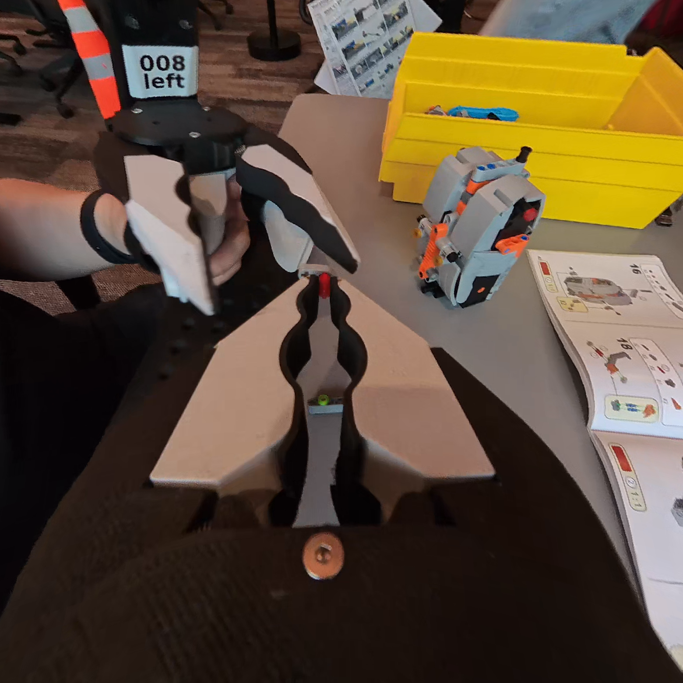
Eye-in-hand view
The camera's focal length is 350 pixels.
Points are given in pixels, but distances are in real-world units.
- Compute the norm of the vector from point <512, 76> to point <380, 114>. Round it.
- 17 centimeters
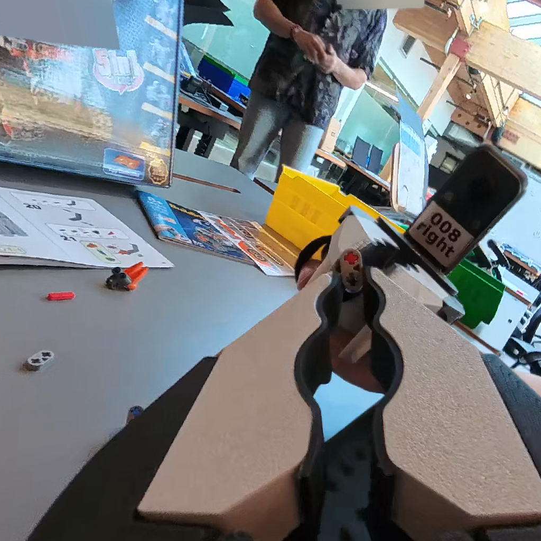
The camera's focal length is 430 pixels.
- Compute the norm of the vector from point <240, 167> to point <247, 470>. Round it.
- 235 centimeters
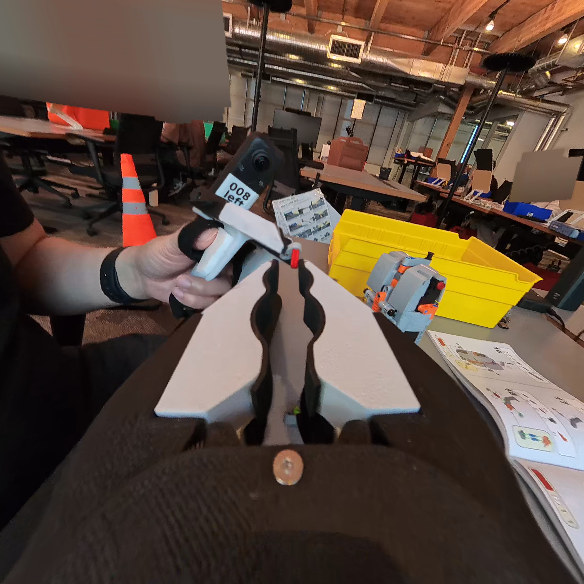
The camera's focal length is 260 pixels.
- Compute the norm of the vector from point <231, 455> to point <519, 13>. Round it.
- 708 centimeters
